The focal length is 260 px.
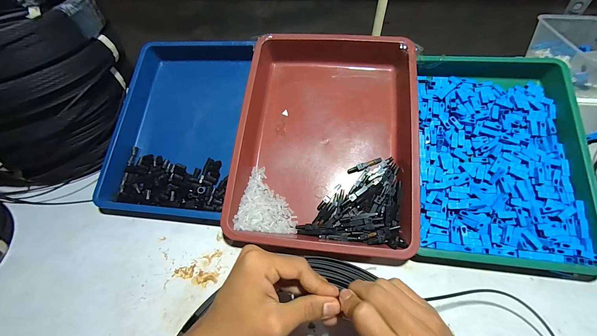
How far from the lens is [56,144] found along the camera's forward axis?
430 mm

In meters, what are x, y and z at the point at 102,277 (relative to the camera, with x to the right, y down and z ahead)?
(-0.270, 0.150, 0.363)

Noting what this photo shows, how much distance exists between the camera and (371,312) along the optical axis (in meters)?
0.193

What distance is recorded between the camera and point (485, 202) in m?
0.365

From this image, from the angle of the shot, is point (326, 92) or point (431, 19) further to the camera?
point (431, 19)

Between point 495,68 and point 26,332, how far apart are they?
767 millimetres

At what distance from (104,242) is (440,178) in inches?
20.48

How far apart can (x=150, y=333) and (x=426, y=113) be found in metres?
0.490

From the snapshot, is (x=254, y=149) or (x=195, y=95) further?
(x=195, y=95)

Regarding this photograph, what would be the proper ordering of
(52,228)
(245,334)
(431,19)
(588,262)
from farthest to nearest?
(431,19) → (52,228) → (588,262) → (245,334)

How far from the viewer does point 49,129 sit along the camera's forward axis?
1.326 feet

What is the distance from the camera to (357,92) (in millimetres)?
469

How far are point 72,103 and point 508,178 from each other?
2.170 ft

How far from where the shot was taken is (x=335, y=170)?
1.391ft

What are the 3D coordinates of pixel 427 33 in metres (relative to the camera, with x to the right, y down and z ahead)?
(1.202, -1.246, 2.442)

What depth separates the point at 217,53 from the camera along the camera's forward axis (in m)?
0.483

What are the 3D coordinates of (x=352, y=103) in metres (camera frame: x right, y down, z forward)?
(0.095, -0.114, 0.462)

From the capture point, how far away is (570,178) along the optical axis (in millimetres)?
369

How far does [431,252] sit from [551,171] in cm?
22.0

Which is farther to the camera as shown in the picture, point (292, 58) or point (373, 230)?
point (292, 58)

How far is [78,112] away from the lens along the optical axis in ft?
1.377

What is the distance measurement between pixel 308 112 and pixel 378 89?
0.428 ft

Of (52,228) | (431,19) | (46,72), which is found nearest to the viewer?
(46,72)
